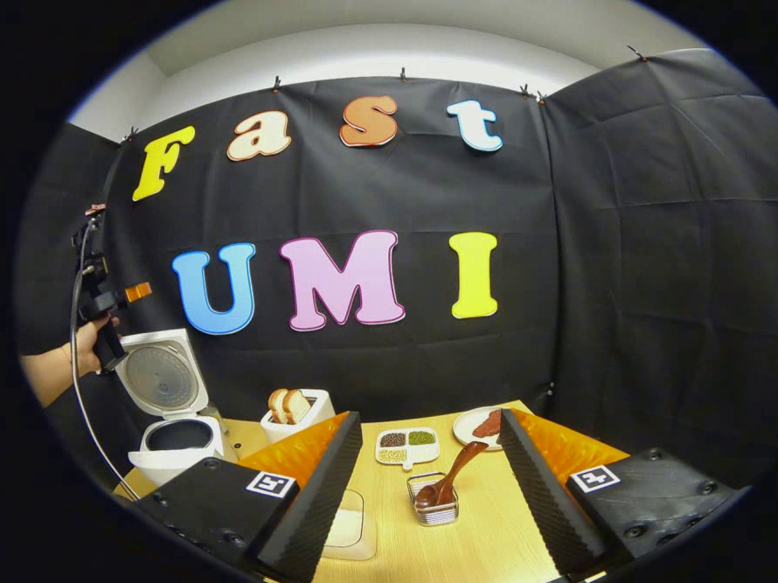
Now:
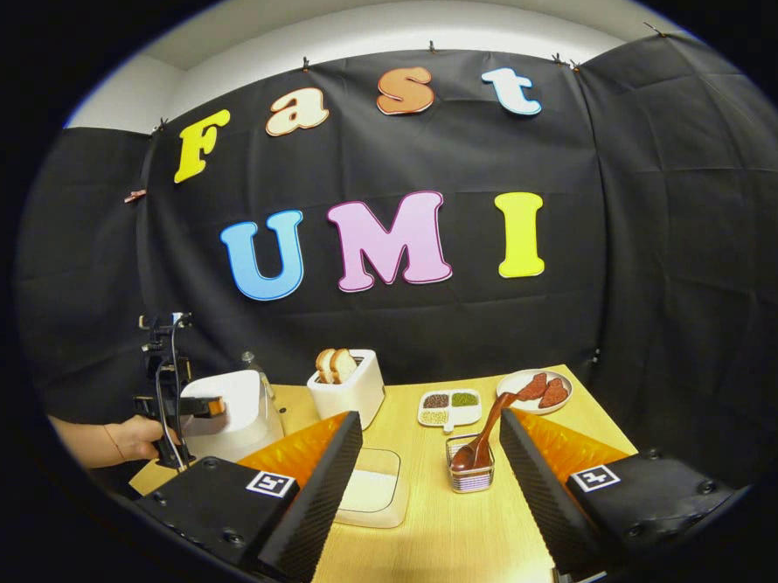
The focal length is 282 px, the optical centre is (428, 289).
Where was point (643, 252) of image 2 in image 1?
[597, 288]
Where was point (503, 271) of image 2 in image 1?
[456, 312]
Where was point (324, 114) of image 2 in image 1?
[286, 141]
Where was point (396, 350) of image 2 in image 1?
[349, 390]
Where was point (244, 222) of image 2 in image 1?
[196, 251]
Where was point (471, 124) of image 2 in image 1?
[431, 160]
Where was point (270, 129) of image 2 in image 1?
[231, 153]
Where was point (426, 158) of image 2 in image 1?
[383, 195]
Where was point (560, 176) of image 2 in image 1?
[516, 215]
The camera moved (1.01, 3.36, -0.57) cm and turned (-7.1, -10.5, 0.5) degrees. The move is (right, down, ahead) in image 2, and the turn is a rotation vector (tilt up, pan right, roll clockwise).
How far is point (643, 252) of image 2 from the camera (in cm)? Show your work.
Same point in image 1: (597, 288)
Lens distortion: too large to triangulate
Estimated depth ≈ 71.3 cm
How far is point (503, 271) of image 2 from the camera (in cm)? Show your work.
Same point in image 1: (456, 312)
Lens distortion: small
With the camera's turn undone = (456, 312) rotated by (7.1, 10.5, -0.5) degrees = (510, 277)
Parallax in x = 510 − 503 = 7 px, too small to triangulate
Estimated depth ≈ 85.6 cm
